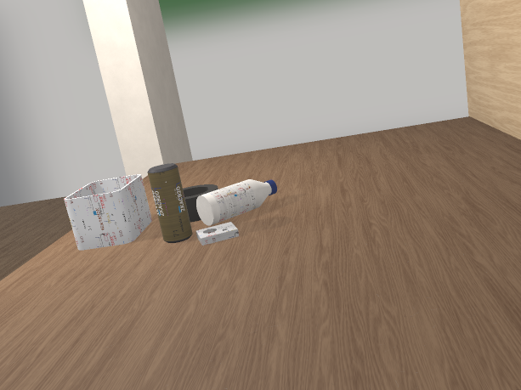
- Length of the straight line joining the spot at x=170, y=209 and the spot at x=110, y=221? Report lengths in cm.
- 13 centimetres
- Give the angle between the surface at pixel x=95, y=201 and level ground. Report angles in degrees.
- 90 deg
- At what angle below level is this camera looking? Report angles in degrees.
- 14 deg
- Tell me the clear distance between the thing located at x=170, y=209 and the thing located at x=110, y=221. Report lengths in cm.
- 7 centimetres
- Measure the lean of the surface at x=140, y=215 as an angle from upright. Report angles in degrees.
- 0 deg
